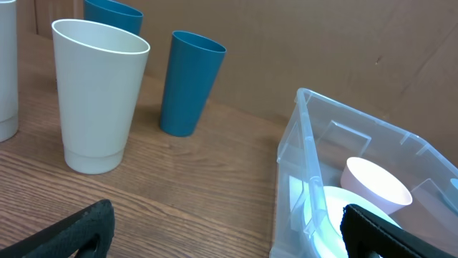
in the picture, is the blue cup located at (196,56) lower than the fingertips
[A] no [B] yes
A
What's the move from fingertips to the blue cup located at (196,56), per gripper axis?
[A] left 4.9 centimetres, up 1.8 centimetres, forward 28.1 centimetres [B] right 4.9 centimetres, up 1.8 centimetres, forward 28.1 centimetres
A
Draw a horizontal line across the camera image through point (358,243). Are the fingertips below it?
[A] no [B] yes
A
